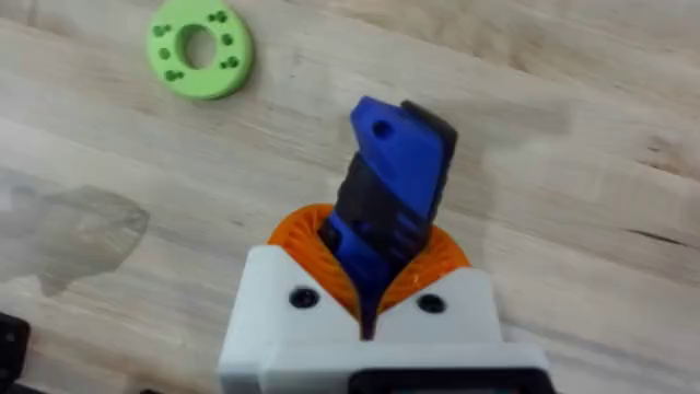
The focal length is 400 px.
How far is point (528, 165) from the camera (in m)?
0.37
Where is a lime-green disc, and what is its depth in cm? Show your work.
Position in the image: (210, 82)
Edge pixels: (148, 49), (252, 49)
Size in the image = 252 - 148 = 104 px
Actual size ≈ 9.1 cm
Depth = focal length · actual size / size in the image = 400 · 9.1 / 104 = 35.0 cm
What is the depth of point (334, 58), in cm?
36.4
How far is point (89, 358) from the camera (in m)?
0.41
